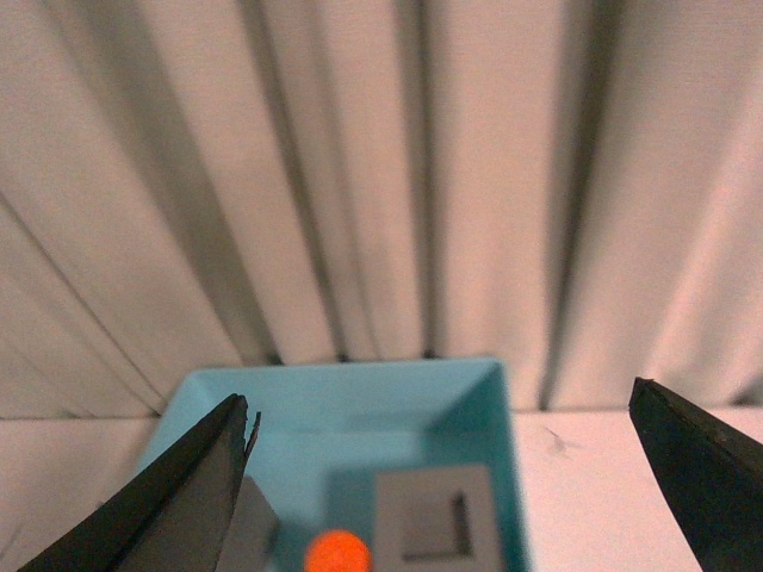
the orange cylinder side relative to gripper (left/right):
Left
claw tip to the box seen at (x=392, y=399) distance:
37.6 centimetres
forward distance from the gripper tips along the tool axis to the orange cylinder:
11.9 centimetres
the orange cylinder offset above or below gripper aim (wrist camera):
Down: 25.7 centimetres
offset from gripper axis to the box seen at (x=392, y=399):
Right: 0.1 centimetres, down: 25.6 centimetres
